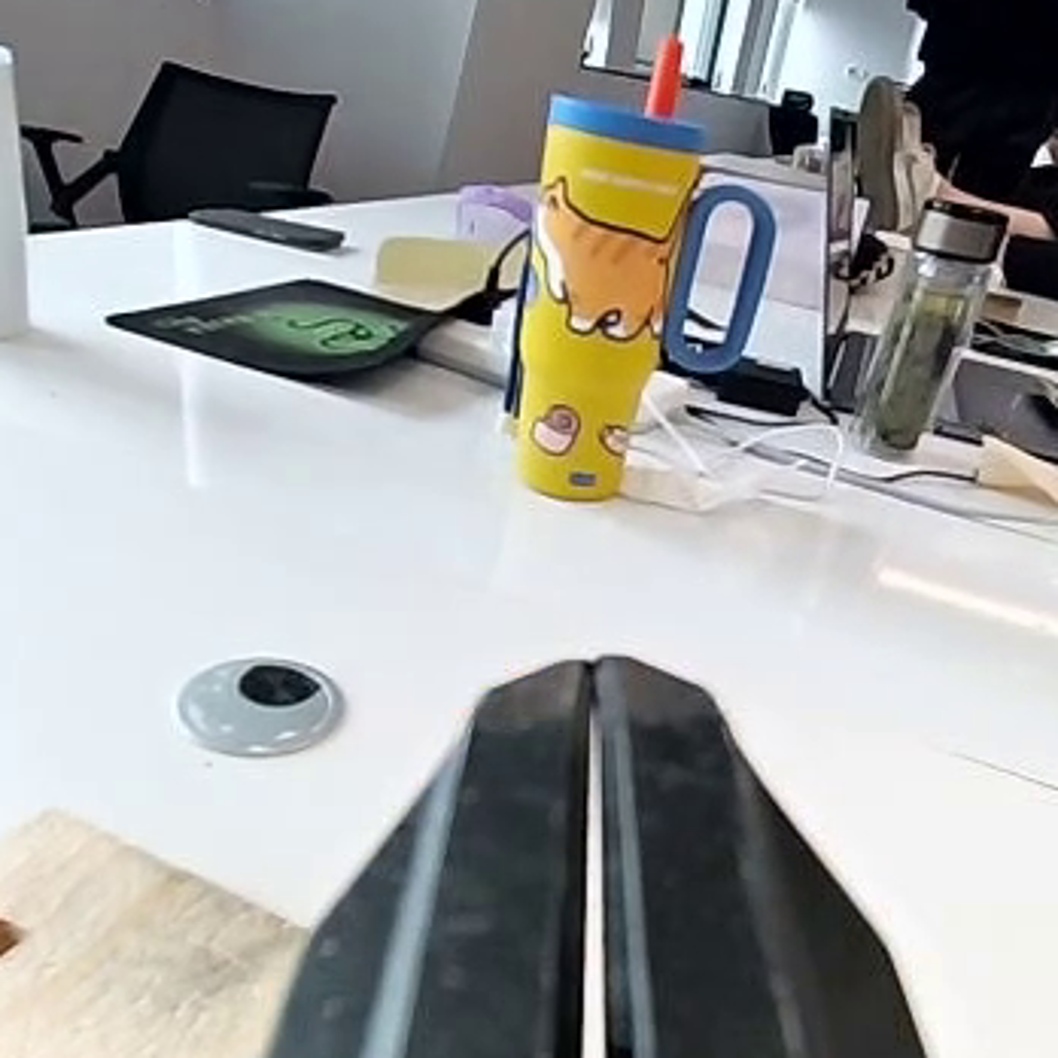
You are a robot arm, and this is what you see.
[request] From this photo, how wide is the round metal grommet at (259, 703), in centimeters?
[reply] 5.7 cm
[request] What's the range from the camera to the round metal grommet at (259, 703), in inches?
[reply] 13.2 in
